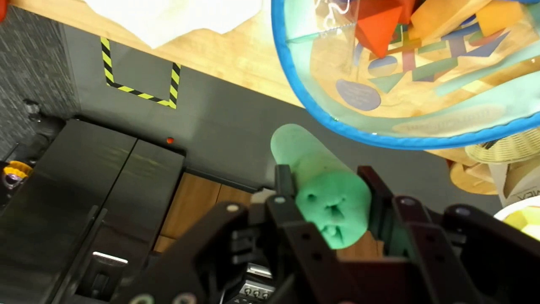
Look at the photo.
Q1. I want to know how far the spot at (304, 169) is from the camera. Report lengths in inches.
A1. approximately 6.2 inches

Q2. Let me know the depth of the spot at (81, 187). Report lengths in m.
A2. approximately 2.102 metres

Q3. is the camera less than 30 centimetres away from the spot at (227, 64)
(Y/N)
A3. N

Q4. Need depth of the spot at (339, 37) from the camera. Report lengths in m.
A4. approximately 0.298 metres

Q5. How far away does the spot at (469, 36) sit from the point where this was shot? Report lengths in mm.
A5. approximately 351 millimetres

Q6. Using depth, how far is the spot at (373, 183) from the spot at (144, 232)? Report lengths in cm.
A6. approximately 223.7 centimetres

